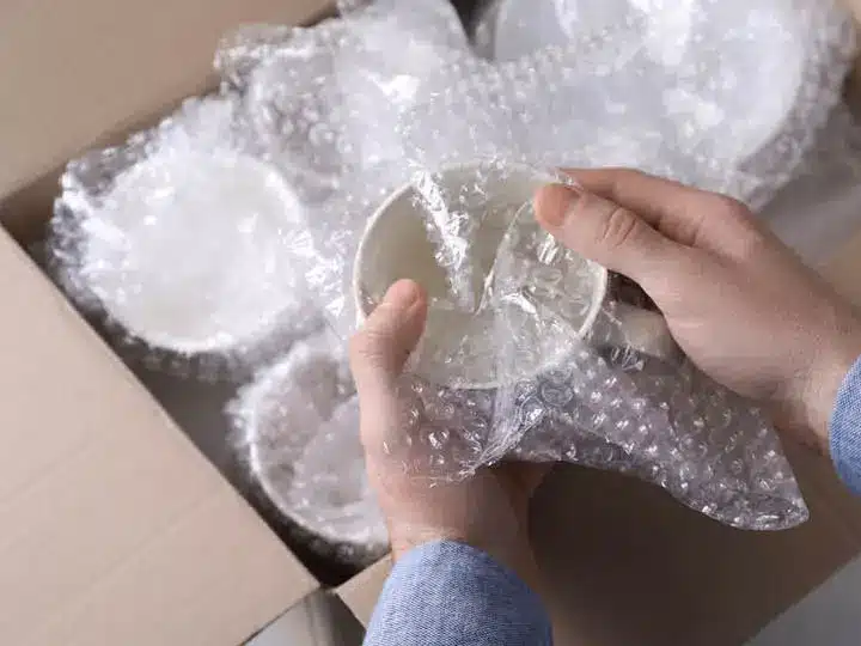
Q1. Tell me if the white ceramic mug located at column 447, row 327 would slide into a 10 cm opening without touching the sides.
A1. Yep.

Q2. distance from camera to the white ceramic mug located at column 447, row 327? Reply in plain English.
A2. About 51.7 cm.

